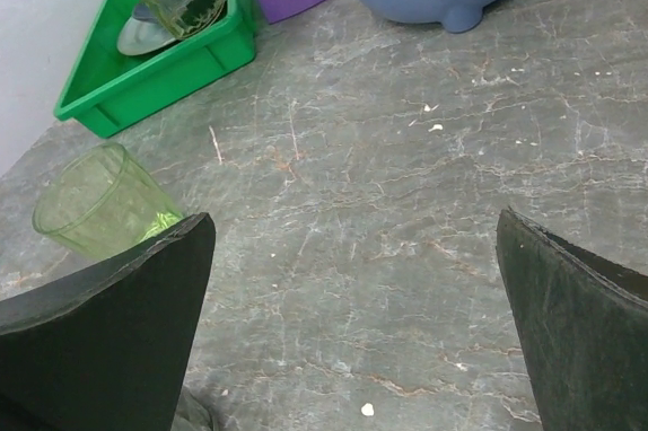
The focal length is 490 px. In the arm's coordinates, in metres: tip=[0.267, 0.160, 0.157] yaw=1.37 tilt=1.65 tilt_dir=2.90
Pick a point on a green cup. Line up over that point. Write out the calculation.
Green cup: pixel (105, 208)
Spot straight below the gripper: (470, 385)
Error right in the picture ≈ -0.214 m
Error up in the picture ≈ 0.123 m
Picture right, in the arm's axes = (cos(yaw), sin(yaw)) = (cos(1.37), sin(1.37)) = (0.199, 0.980)
Picture up, in the arm's axes = (-sin(yaw), cos(yaw)) = (-0.980, 0.199)
Move = error right · picture right + error up · picture up = -0.214 · (0.199, 0.980) + 0.123 · (-0.980, 0.199) = (-0.163, -0.185) m
Target = tip + move = (0.267, 0.160) + (-0.163, -0.185) = (0.104, -0.025) m
Distance to move = √((-0.163)² + (-0.185)²) = 0.247 m
Lined up before the move (within 0.02 m)? 0.247 ≥ 0.02, so no
